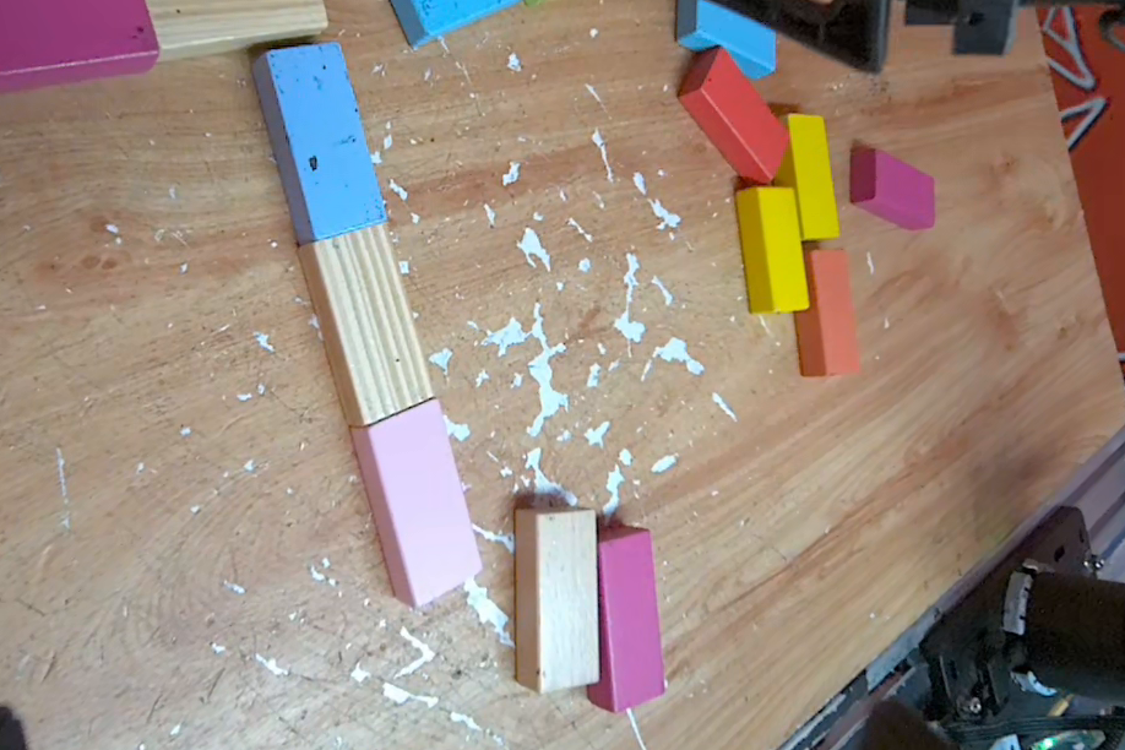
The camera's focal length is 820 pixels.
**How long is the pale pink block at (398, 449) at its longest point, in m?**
roughly 0.059m

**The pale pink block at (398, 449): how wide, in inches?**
roughly 1.3in

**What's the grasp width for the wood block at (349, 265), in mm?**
roughly 31mm

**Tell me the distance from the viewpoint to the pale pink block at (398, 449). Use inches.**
roughly 10.9in

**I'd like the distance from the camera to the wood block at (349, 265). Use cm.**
roughly 27.6cm

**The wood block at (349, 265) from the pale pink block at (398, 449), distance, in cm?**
roughly 6.0cm

